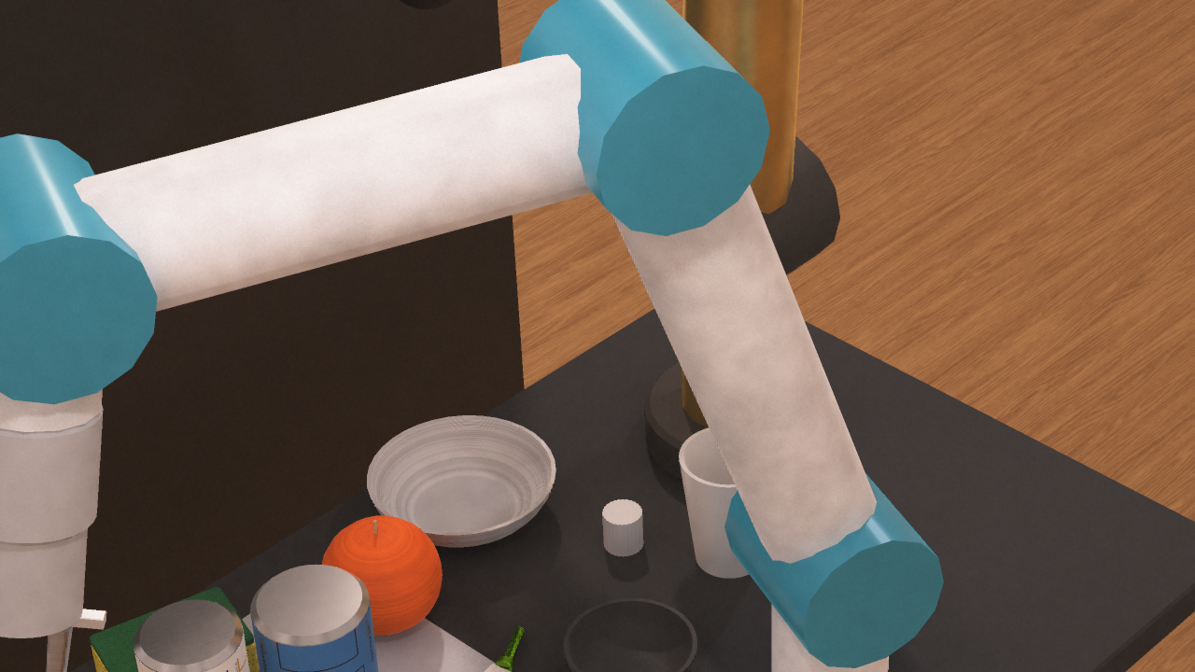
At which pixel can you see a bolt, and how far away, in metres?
[511, 651], 1.642 metres

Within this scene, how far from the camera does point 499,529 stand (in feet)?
5.597

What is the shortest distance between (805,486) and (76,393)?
41.1 centimetres

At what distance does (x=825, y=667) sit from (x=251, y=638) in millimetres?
399

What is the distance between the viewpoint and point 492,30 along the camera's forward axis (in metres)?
2.082

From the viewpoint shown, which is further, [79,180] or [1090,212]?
[1090,212]

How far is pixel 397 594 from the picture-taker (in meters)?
1.627

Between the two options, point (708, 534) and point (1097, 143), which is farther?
point (1097, 143)

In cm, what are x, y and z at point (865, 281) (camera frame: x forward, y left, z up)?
(321.9, -34.8, 7.1)

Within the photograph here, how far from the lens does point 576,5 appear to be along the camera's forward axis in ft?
3.982

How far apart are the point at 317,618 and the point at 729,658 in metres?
0.288

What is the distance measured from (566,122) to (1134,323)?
206.7 centimetres

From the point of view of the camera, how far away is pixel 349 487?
218.6cm

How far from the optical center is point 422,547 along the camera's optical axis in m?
1.645

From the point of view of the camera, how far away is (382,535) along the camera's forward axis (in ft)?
5.381

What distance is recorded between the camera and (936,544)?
1.727 m

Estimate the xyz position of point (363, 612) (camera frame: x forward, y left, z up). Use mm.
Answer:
(1532, 144, -171)

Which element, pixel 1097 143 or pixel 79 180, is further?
pixel 1097 143
